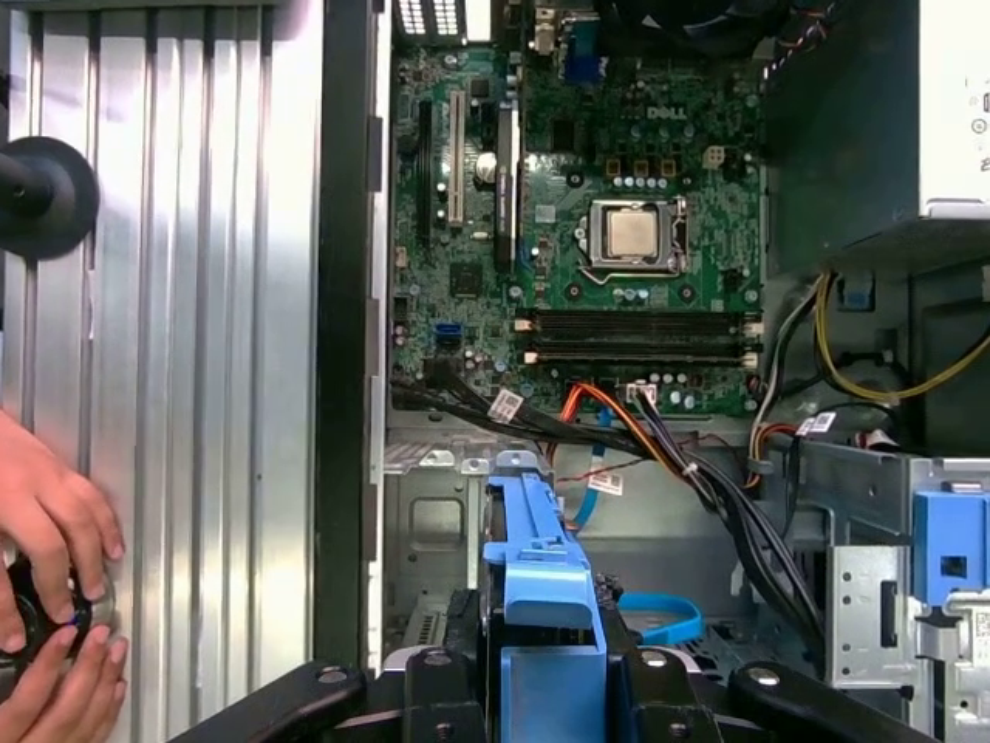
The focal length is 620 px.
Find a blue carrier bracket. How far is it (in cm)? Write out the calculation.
Position in the image: (551, 681)
Opposite edges: (504, 614), (595, 605)
Span in pixels = √((595 - 504)² + (614 - 605)²) = 91 px
Actual span ≈ 1.9 cm
Distance = focal length × actual span / span in pixels = 620 × 1.9 / 91 = 12.9 cm
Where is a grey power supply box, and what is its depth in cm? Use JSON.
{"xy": [877, 116], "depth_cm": 29.6}
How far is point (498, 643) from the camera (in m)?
0.131
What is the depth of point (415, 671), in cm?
11.0
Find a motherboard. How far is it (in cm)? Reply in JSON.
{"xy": [576, 232], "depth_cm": 40.2}
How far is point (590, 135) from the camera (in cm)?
40.6
